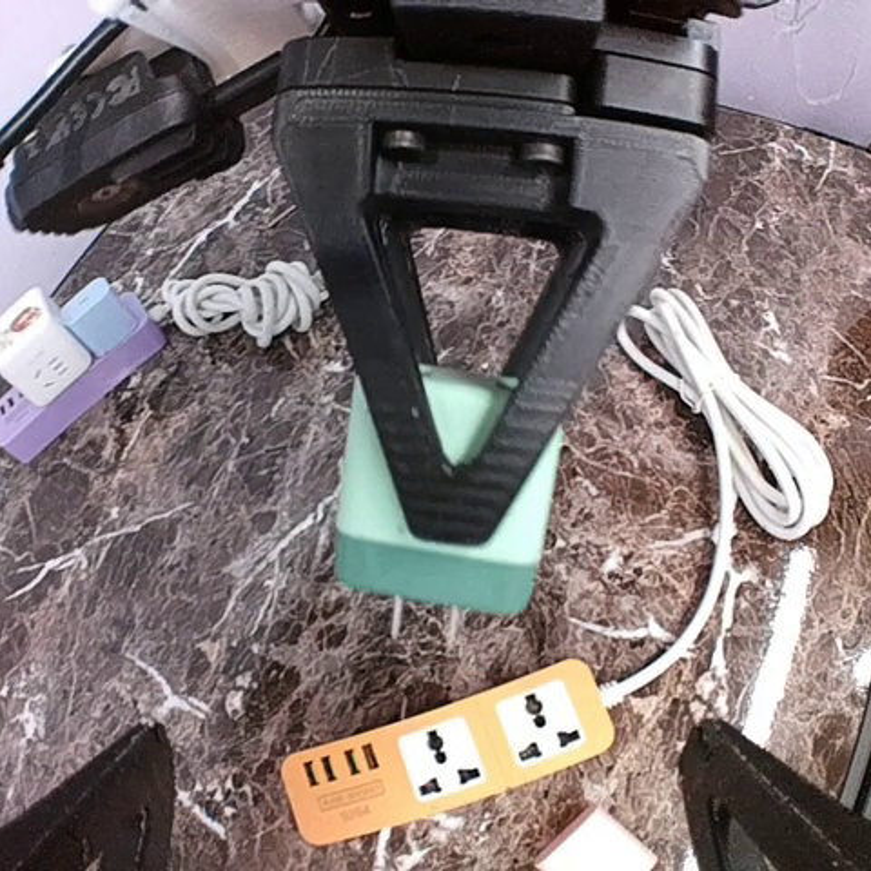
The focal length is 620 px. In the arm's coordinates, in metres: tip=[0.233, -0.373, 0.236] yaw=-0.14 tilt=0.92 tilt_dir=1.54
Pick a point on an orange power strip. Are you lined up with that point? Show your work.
Orange power strip: pixel (449, 757)
Where the gripper would land if it went straight down: (492, 754)
Gap right in the image ≈ -0.020 m
Gap up in the image ≈ -0.001 m
Image right, in the arm's axes = (cos(yaw), sin(yaw)) = (cos(-0.14), sin(-0.14)) = (0.990, -0.140)
Image up, in the arm's axes = (-sin(yaw), cos(yaw)) = (0.140, 0.990)
Move = gap right · image right + gap up · image up = -0.020 · (0.990, -0.140) + (-0.001) · (0.140, 0.990) = (-0.020, 0.002) m
New position = tip + move = (0.233, -0.373) + (-0.020, 0.002) = (0.213, -0.371) m
Length of the move = √((-0.020)² + 0.002²) = 0.02010 m
Lined up (within 0.02 m)? 0.02010 ≥ 0.02, so no
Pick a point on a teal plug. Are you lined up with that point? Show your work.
Teal plug: pixel (490, 576)
Where the gripper would land if it went straight down: (492, 754)
Gap right in the image ≈ 0.010 m
Gap up in the image ≈ 0.037 m
Image right, in the arm's axes = (cos(yaw), sin(yaw)) = (cos(-0.14), sin(-0.14)) = (0.990, -0.140)
Image up, in the arm's axes = (-sin(yaw), cos(yaw)) = (0.140, 0.990)
Move = gap right · image right + gap up · image up = 0.010 · (0.990, -0.140) + 0.037 · (0.140, 0.990) = (0.015, 0.035) m
New position = tip + move = (0.233, -0.373) + (0.015, 0.035) = (0.248, -0.338) m
Length of the move = √(0.015² + 0.035²) = 0.038 m
Lined up (within 0.02 m)? 0.038 ≥ 0.02, so no
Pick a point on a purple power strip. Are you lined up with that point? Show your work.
Purple power strip: pixel (26, 427)
Where the gripper would land if it went straight down: (492, 754)
Gap right in the image ≈ -0.335 m
Gap up in the image ≈ 0.207 m
Image right, in the arm's axes = (cos(yaw), sin(yaw)) = (cos(-0.14), sin(-0.14)) = (0.990, -0.140)
Image up, in the arm's axes = (-sin(yaw), cos(yaw)) = (0.140, 0.990)
Move = gap right · image right + gap up · image up = -0.335 · (0.990, -0.140) + 0.207 · (0.140, 0.990) = (-0.303, 0.252) m
New position = tip + move = (0.233, -0.373) + (-0.303, 0.252) = (-0.070, -0.121) m
Length of the move = √((-0.303)² + 0.252²) = 0.394 m
Lined up (within 0.02 m)? 0.394 ≥ 0.02, so no
